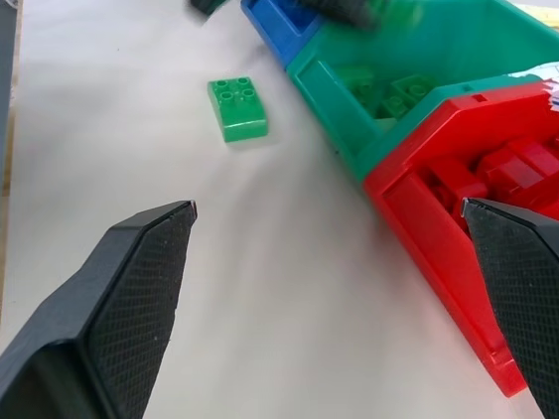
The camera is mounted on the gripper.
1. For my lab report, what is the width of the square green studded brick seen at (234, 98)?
about 3.3 centimeters
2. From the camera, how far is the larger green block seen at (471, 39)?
about 32.6 centimeters
